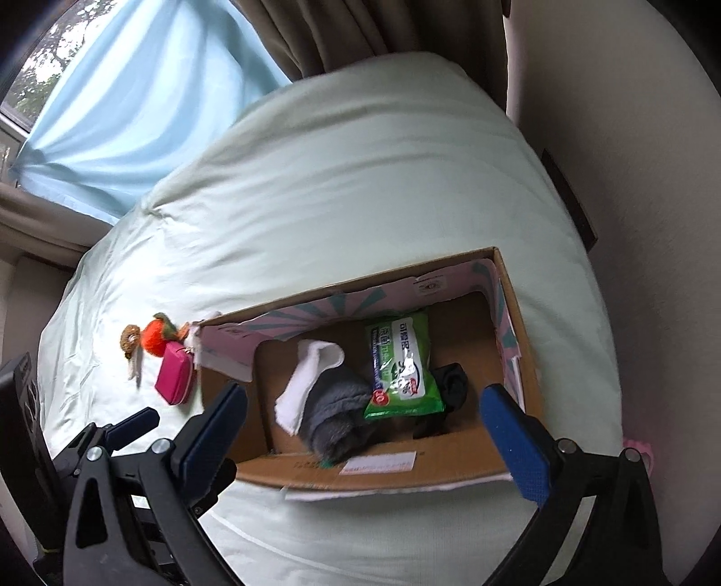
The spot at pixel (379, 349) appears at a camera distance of 26.5 centimeters.
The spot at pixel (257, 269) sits 39.4 centimeters from the camera.
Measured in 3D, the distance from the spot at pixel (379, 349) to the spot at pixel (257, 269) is 23.7 centimeters.
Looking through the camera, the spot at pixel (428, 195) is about 32.9 centimeters away.
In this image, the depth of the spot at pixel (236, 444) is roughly 27.3 centimeters.
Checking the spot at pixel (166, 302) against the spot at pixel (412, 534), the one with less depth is the spot at pixel (412, 534).
